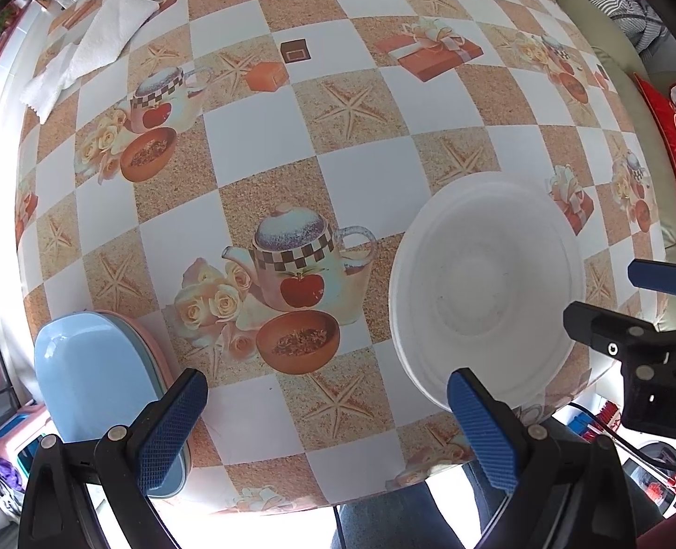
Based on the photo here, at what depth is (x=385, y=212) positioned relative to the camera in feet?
0.693

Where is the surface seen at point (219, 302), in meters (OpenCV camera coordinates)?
(-0.089, 0.020, 0.204)

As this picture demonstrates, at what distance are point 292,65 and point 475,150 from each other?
17.3cm

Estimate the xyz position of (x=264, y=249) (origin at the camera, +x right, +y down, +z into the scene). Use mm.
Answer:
(-53, -18, 205)

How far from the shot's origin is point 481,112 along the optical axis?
21.4cm

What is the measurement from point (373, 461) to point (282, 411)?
3.67 inches

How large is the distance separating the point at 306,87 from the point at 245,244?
5.51 inches

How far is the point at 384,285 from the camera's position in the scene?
0.697ft

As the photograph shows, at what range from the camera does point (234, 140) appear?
0.200 m

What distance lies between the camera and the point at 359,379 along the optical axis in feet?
0.695

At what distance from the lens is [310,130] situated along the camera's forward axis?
0.205 metres

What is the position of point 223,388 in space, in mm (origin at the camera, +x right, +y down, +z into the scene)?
(-90, 89, 203)

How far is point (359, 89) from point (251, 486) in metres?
0.359

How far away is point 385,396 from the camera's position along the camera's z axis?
21.3 cm

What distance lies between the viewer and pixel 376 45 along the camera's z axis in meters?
0.202

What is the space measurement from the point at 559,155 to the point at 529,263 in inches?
5.95

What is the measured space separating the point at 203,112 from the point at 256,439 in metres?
0.277

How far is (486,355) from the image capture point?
0.197 m
